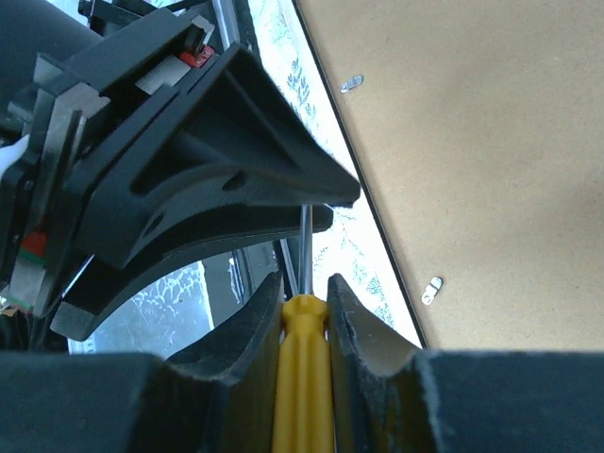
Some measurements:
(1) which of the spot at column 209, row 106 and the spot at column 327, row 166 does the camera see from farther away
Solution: spot at column 327, row 166
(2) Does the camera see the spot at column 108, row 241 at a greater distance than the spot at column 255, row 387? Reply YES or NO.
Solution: YES
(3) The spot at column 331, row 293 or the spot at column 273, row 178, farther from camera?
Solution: spot at column 273, row 178
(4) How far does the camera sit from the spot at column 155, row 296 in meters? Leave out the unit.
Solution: 0.561
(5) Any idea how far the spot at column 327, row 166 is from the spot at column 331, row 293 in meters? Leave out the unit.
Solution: 0.074
